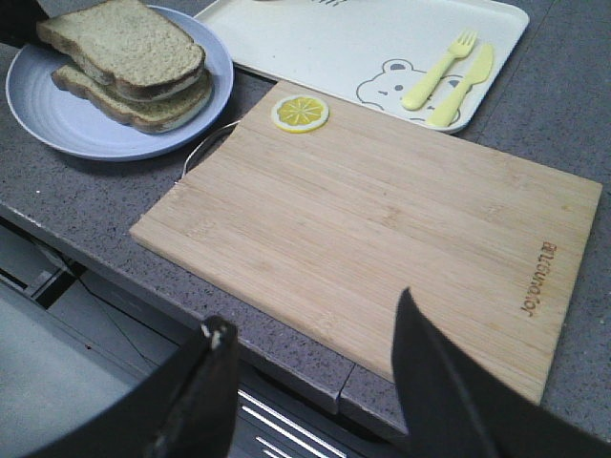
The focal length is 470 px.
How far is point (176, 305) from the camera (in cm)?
36.8
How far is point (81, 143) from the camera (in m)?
0.486
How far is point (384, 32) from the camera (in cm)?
58.8
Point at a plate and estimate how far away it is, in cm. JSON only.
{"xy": [62, 119], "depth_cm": 51.1}
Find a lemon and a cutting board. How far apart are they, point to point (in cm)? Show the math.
Lemon: at (300, 114), depth ≈ 47.4 cm
Cutting board: at (315, 224), depth ≈ 39.0 cm
Offset across the image ≈ 11.1 cm
Depth offset = 47.4 − 39.0 = 8.4 cm
Straight-line distance = √(offset across the image² + depth offset²) = √(11.1² + 8.4²) = 13.9 cm
